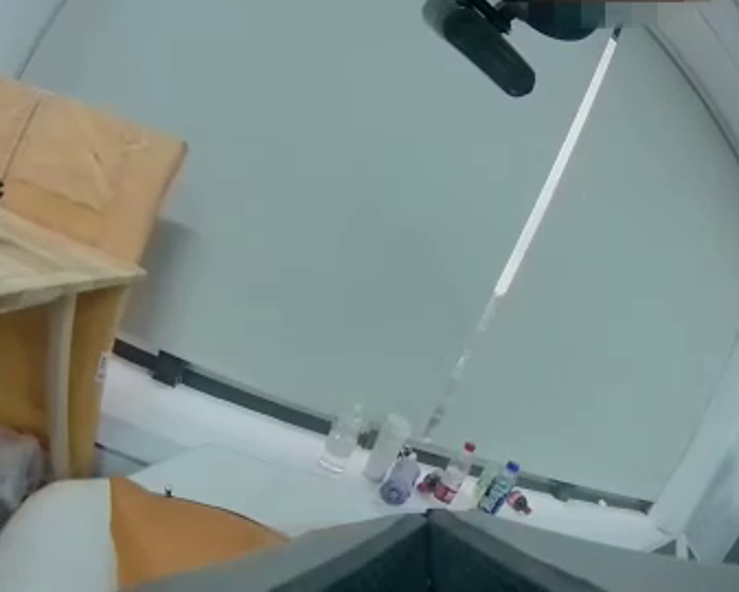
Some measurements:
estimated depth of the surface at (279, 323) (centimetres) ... 89.6
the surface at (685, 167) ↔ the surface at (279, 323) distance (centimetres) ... 179.1
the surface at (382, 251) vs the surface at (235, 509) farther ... surface at (382, 251)
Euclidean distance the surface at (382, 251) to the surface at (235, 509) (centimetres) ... 70.7
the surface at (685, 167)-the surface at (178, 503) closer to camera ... surface at (178, 503)
